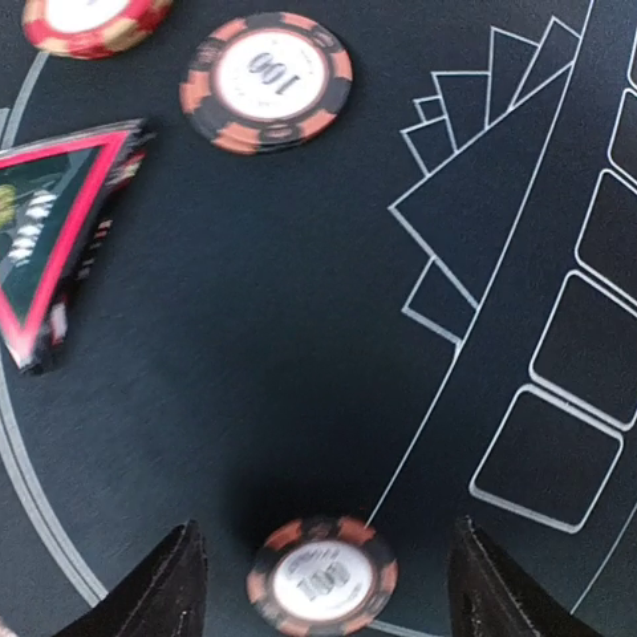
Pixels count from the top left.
offset to the red triangle seen at (33, 219), gripper frame = 7.3 cm left, 6.9 cm up and 3.4 cm forward.
